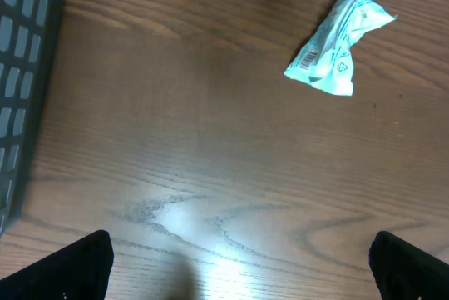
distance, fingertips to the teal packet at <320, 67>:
25.0 centimeters.
